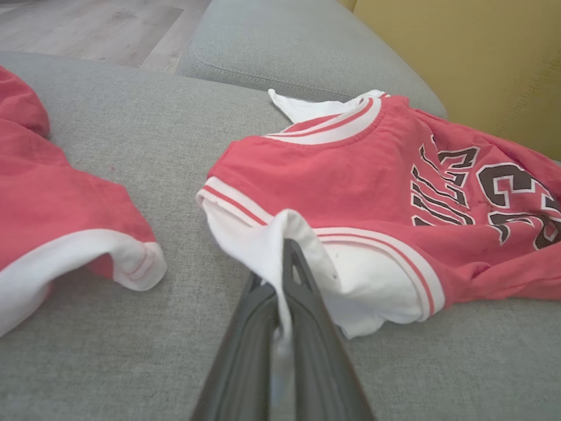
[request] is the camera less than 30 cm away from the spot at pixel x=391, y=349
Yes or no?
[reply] Yes
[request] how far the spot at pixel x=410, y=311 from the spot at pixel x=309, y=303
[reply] 9.0 cm
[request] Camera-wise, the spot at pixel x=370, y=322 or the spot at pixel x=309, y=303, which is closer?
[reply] The spot at pixel x=309, y=303
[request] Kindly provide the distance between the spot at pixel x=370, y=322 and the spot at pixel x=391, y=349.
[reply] 2.1 cm
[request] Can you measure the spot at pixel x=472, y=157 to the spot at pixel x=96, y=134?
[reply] 32.8 cm
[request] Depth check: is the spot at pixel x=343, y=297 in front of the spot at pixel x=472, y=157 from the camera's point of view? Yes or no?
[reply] Yes
